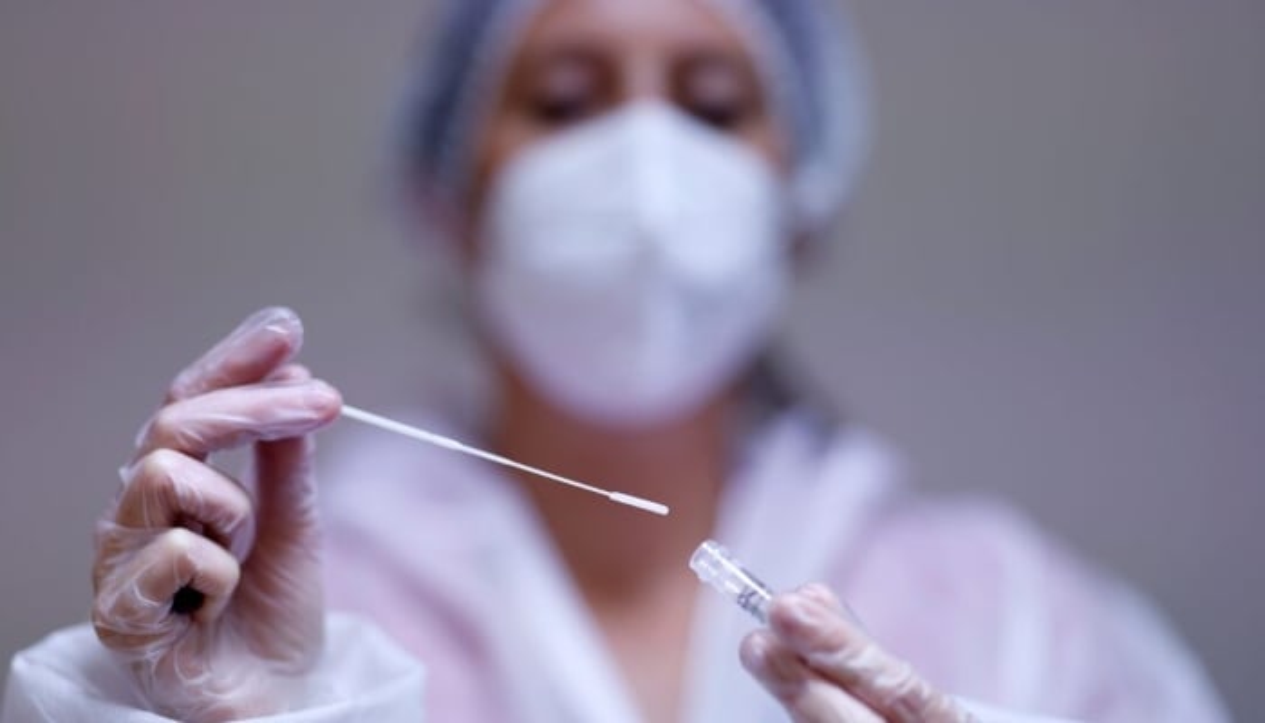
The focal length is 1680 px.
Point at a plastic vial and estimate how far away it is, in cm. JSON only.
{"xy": [730, 579], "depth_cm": 53.1}
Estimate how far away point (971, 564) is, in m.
0.735
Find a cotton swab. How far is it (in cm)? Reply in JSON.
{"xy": [494, 460], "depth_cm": 54.3}
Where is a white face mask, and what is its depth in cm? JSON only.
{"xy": [631, 262], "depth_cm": 71.4}
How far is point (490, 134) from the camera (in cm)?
79.0
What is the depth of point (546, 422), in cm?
80.0
